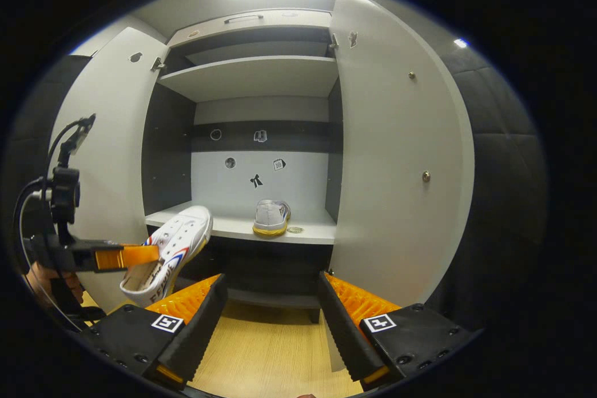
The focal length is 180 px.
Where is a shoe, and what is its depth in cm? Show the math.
Location: (273, 209)
Edge pixels: (255, 215), (287, 221)
Apparent size = √((287 − 255)² + (221 − 215)²) = 33 px
Physical size ≈ 6.5 cm
Depth = focal length × physical size ÷ apparent size = 180 × 6.5 ÷ 33 = 35.5 cm
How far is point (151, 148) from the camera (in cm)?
39.6
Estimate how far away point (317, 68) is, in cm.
33.3
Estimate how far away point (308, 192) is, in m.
0.607
